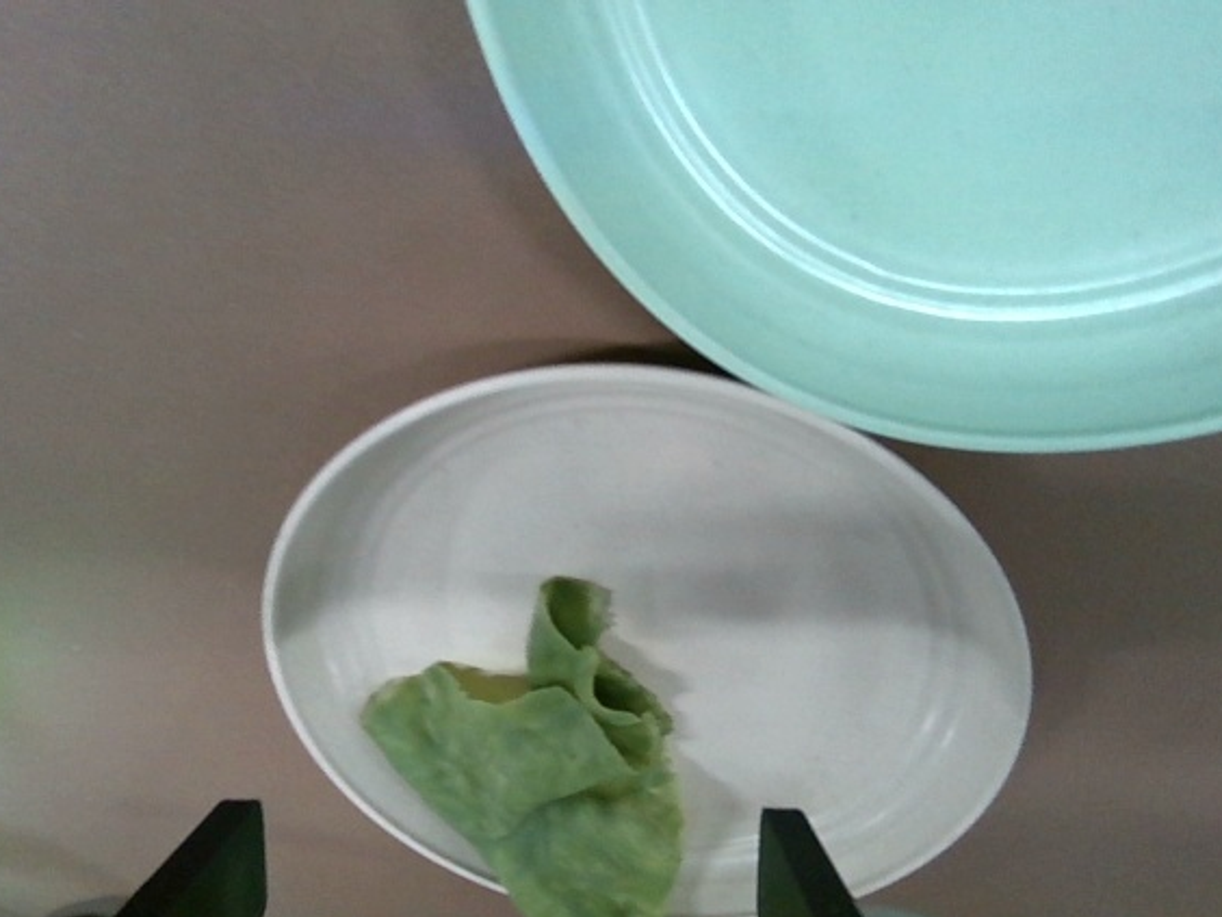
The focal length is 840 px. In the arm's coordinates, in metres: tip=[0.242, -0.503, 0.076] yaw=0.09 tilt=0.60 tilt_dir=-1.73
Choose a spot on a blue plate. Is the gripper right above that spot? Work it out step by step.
Blue plate: at (956, 226)
Going straight down, the gripper lands at: (573, 583)
Offset right in the picture ≈ 0.072 m
Offset up in the picture ≈ 0.098 m
Picture right, in the arm's axes = (cos(yaw), sin(yaw)) = (cos(0.09), sin(0.09)) = (0.996, 0.090)
Picture up, in the arm's axes = (-sin(yaw), cos(yaw)) = (-0.090, 0.996)
Move = offset right × picture right + offset up × picture up = 0.072 × (0.996, 0.090) + 0.098 × (-0.090, 0.996) = (0.063, 0.104) m
Target = tip + move = (0.242, -0.503) + (0.063, 0.104) = (0.305, -0.399) m
Length of the move = √(0.063² + 0.104²) = 0.122 m
Lined up (within 0.02 m)? 0.122 ≥ 0.02, so no
